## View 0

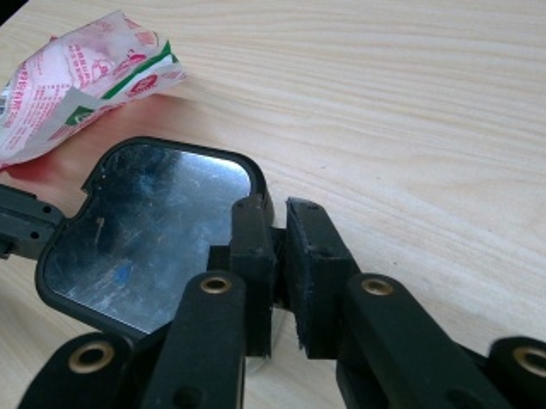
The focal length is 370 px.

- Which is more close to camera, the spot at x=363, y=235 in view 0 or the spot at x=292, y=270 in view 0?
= spot at x=292, y=270 in view 0
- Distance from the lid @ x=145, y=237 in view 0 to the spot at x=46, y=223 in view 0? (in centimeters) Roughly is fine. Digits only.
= 6
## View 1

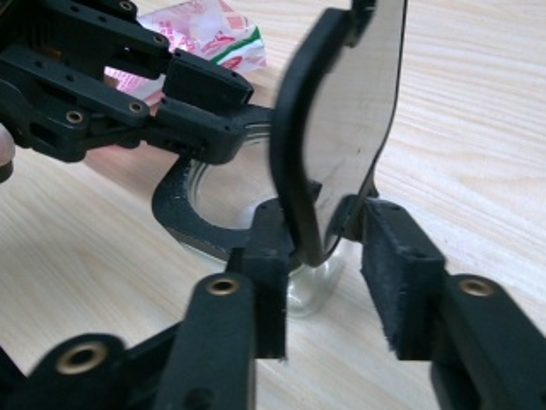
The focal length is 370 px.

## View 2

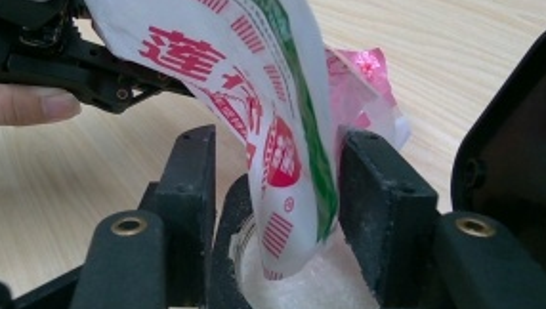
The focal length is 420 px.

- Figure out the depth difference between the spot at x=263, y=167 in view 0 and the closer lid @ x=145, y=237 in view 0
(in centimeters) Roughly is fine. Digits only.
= 13
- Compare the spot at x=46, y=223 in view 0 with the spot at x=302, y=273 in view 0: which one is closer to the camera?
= spot at x=302, y=273 in view 0
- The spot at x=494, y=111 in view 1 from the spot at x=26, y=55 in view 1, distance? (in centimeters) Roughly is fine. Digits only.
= 27
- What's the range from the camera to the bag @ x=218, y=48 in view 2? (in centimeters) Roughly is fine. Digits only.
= 12
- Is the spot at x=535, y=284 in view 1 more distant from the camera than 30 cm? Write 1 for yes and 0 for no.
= 0
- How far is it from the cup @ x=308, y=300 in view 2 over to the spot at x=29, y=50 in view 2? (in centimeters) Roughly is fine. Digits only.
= 18
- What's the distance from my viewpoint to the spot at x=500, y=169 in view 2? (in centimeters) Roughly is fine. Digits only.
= 13
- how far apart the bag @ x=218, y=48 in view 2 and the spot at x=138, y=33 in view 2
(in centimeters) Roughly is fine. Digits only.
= 3
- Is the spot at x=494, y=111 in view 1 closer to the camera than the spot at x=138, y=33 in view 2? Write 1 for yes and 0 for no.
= 0
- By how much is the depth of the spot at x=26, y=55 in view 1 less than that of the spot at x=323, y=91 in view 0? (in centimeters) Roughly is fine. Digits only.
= 12
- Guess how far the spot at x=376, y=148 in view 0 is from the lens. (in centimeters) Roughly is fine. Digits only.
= 23
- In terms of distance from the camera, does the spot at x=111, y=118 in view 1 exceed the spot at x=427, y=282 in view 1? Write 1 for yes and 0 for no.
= 1
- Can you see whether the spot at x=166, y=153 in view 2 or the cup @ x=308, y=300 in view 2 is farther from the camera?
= spot at x=166, y=153 in view 2
